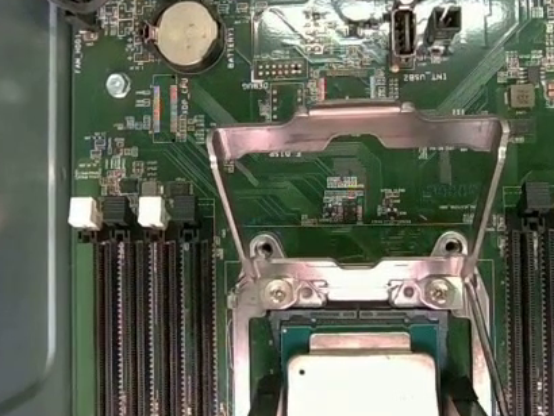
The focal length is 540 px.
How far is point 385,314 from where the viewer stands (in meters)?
0.155

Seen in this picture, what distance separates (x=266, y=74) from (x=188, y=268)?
2.52 inches

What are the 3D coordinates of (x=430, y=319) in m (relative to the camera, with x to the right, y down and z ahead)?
(0.044, 0.032, 0.154)

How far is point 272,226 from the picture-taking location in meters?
0.164

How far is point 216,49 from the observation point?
16.2 cm

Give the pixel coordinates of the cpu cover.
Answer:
[357, 124]

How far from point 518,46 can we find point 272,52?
74 mm

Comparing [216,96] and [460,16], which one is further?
[216,96]

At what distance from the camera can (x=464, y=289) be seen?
0.153 metres

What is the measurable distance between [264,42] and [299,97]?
0.068ft

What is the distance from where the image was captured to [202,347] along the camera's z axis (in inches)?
6.53

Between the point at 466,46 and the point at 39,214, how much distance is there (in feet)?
0.448

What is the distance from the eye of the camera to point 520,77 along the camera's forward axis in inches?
6.02

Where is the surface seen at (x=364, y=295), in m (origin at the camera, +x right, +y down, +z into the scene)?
(0.025, 0.025, 0.156)

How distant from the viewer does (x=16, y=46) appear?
0.494 ft

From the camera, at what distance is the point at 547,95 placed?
151 mm
